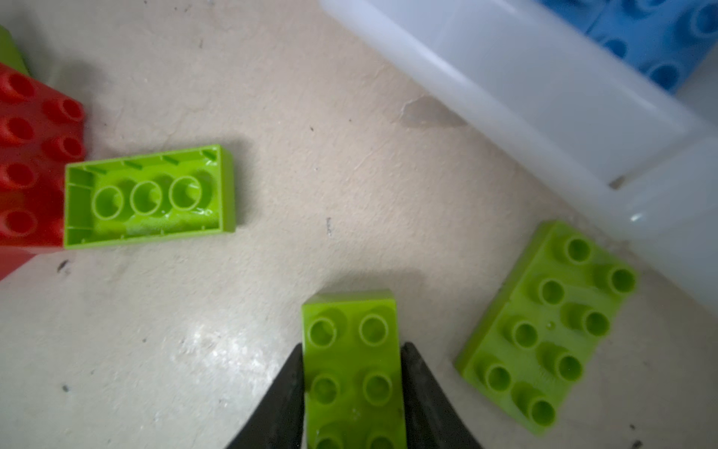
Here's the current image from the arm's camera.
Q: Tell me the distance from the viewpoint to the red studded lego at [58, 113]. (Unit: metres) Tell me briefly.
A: The red studded lego at [58, 113] sits 0.106 metres from the camera.
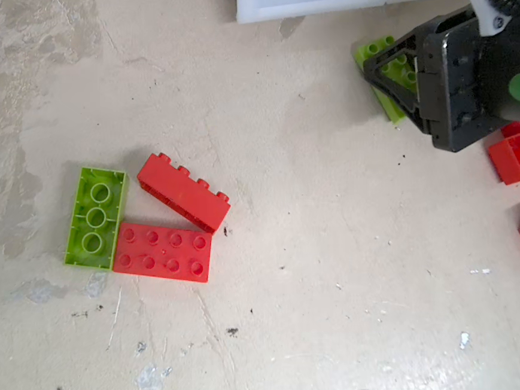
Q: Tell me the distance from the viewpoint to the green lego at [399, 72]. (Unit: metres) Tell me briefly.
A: The green lego at [399, 72] sits 0.312 metres from the camera.
